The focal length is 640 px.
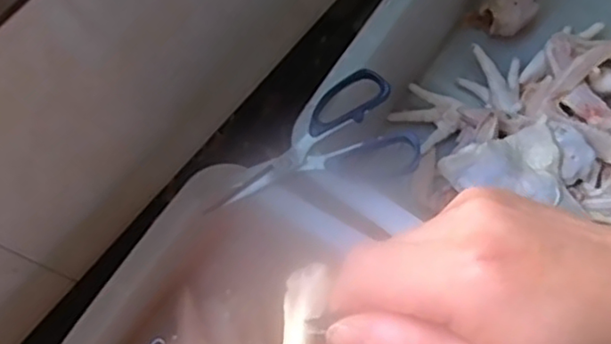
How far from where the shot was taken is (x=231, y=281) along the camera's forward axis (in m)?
0.545

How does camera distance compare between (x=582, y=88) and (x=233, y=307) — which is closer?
(x=233, y=307)

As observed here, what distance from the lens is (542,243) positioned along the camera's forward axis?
0.212 metres

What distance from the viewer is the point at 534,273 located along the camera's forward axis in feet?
0.660

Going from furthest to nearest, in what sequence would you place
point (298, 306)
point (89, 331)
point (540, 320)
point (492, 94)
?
point (492, 94) > point (89, 331) > point (298, 306) > point (540, 320)

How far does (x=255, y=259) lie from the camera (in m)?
0.544

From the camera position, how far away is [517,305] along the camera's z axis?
19.7 centimetres

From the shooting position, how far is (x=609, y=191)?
2.080 feet

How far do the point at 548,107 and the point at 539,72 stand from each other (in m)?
0.049

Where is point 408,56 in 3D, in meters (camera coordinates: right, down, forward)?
(0.117, -0.131, 0.725)

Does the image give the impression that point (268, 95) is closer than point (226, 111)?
No

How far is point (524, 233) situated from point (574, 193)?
45.1 centimetres

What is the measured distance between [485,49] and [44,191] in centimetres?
47.6

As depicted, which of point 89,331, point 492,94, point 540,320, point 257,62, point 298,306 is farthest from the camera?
point 492,94

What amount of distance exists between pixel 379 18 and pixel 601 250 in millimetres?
394

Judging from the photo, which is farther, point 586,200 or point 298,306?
point 586,200

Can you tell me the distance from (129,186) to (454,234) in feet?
1.321

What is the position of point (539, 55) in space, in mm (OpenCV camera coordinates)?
(249, -124, 681)

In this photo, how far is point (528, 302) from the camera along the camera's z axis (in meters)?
0.197

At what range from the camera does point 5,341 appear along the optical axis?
0.538m

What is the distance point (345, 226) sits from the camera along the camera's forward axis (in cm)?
53.2

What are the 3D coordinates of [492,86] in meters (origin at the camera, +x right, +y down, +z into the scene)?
(0.201, -0.092, 0.685)

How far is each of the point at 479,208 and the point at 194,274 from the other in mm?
362
